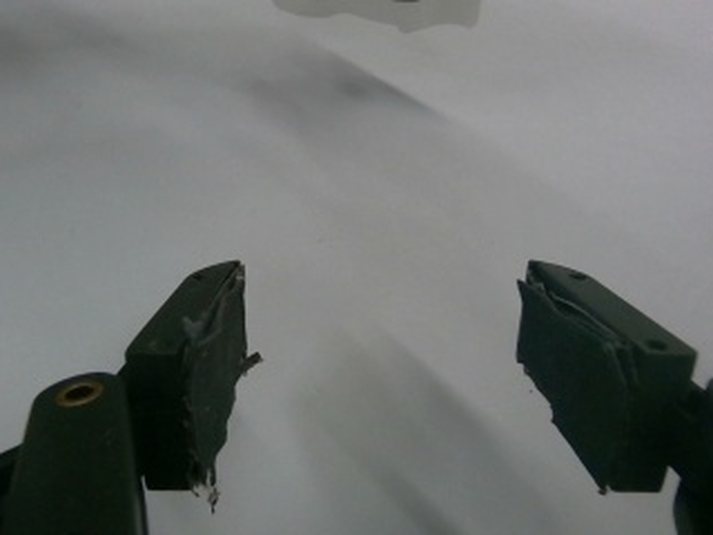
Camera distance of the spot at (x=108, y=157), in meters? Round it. 0.18m
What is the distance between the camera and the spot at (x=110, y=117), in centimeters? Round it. 19cm
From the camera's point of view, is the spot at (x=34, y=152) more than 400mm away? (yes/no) No
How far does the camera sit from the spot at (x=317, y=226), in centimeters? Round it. 16cm
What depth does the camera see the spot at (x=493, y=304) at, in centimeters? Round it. 15cm
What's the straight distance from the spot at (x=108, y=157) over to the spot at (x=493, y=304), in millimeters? 147mm
